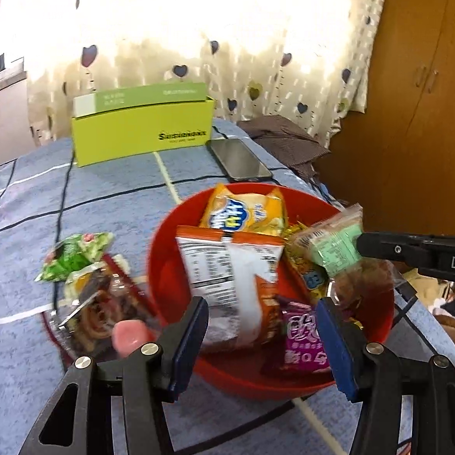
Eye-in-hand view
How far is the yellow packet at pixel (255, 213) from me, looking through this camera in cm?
20.8 centimetres.

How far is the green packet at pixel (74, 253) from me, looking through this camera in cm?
17.9 centimetres.

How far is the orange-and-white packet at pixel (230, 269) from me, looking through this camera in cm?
16.1 centimetres.

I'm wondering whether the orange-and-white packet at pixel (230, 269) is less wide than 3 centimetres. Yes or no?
No.

